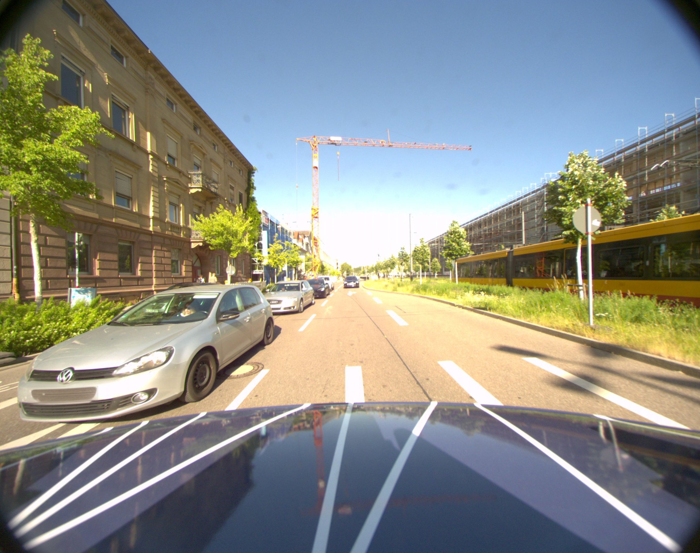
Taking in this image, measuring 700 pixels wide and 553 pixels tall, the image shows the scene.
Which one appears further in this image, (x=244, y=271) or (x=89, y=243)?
(x=244, y=271)

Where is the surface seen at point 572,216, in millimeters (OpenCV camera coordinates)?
(6954, -1956, 7724)

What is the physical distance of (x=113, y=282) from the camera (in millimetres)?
12472

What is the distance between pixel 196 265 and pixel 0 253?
38.9 ft

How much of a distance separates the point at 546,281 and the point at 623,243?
172 inches

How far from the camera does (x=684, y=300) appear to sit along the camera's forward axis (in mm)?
7925

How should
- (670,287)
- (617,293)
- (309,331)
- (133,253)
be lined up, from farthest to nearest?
(133,253) → (617,293) → (670,287) → (309,331)

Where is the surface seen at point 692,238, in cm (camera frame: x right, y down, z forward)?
(1077, -129, 775)

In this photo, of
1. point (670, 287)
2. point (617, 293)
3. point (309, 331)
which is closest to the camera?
point (309, 331)

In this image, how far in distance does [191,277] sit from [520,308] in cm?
2053

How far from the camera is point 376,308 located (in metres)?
12.0

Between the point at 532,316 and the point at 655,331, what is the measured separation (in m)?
2.39

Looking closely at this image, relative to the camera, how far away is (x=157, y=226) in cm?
1536

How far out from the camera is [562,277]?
42.0ft

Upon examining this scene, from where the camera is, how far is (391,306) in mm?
12846

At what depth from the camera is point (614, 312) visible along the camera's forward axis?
6.25 meters

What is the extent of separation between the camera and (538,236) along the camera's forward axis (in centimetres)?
5723

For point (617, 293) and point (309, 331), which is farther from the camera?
point (617, 293)

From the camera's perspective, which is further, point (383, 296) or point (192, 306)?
point (383, 296)

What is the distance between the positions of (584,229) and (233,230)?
16.1 m

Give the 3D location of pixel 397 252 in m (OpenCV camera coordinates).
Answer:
(7.15, -4.14, 37.83)

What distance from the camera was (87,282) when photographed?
11267mm

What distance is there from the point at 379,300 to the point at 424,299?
2.74 m
